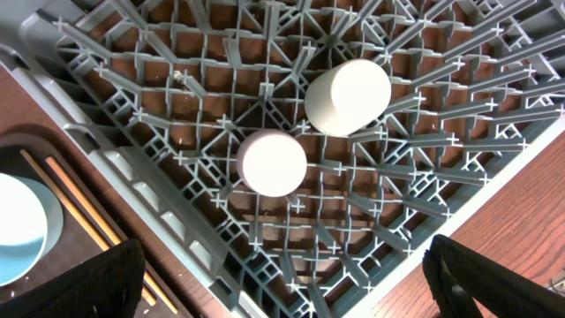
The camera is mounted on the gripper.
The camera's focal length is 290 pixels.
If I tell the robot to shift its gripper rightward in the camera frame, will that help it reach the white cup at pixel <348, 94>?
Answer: yes
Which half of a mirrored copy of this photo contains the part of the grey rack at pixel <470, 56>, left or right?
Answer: left
